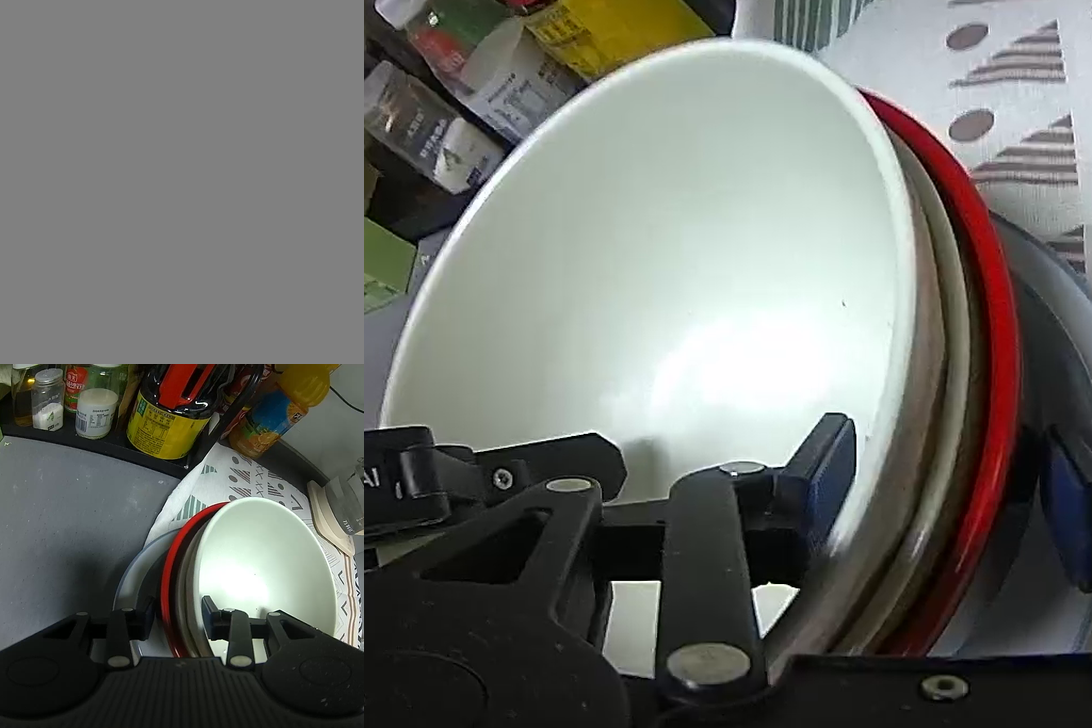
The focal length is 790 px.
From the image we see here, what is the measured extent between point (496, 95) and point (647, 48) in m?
0.11

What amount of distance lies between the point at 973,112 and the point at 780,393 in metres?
0.15

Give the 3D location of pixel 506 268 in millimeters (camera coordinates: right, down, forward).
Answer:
(-57, -22, 197)

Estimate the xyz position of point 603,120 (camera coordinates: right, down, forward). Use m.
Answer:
(-0.031, -0.054, 0.178)

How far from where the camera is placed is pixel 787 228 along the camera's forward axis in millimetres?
176

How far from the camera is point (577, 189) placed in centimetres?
19.0

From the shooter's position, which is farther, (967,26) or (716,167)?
(967,26)

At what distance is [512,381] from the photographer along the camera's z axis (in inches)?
8.01

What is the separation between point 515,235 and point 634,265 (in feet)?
0.10

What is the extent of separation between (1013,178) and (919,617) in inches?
7.24

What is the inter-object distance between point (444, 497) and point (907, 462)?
0.307 feet

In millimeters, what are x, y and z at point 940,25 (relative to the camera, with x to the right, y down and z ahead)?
(83, -139, 297)

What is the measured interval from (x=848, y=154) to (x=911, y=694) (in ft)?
0.35

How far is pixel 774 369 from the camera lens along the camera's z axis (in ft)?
0.62

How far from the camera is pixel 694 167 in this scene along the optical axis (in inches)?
7.06

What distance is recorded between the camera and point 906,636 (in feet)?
0.37

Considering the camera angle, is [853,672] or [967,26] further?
[967,26]

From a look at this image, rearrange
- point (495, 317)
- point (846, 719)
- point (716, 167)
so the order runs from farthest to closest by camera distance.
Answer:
point (495, 317), point (716, 167), point (846, 719)

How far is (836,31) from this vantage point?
13.03 inches

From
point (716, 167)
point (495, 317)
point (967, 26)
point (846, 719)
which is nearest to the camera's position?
point (846, 719)

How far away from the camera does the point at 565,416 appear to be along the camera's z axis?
20.9cm

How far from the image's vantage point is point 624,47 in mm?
318
